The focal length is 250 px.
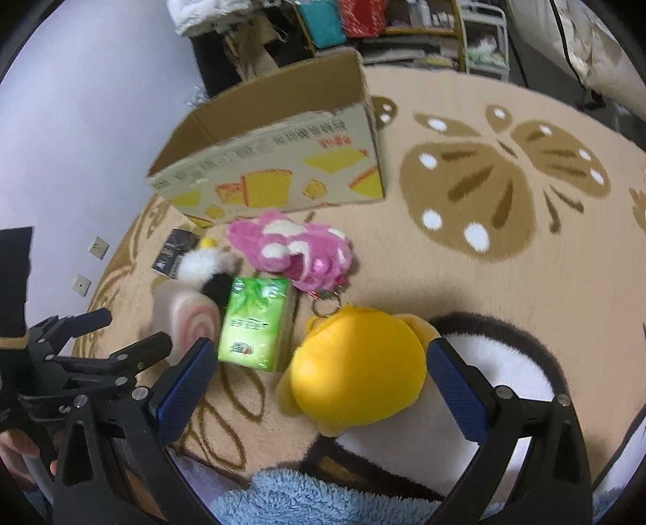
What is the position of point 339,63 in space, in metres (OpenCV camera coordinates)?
(0.020, -0.231, 0.211)

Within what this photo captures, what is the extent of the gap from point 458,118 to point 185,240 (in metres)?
0.395

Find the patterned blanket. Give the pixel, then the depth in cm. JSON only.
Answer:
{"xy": [504, 282], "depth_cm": 16.2}

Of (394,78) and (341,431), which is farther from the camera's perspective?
(394,78)

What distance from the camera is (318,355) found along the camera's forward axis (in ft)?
0.492

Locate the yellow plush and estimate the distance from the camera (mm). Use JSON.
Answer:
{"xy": [359, 371], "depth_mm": 137}

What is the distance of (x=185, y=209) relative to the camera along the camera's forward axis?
263 mm

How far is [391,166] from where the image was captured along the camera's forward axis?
0.249 m

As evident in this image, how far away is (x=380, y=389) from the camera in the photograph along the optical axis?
0.130 m

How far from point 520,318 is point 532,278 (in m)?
0.037

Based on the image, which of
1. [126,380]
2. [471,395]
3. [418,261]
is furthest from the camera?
[418,261]

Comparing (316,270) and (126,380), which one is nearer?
(126,380)

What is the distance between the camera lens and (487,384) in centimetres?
6.6

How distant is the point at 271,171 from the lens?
20.7 cm

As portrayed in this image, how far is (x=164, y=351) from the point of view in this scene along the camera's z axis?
0.141 m

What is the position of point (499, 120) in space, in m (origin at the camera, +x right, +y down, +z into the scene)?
(0.250, -0.208, 0.238)

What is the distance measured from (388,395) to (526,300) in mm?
135

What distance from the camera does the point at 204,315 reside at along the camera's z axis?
0.193 m

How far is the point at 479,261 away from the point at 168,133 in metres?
1.367
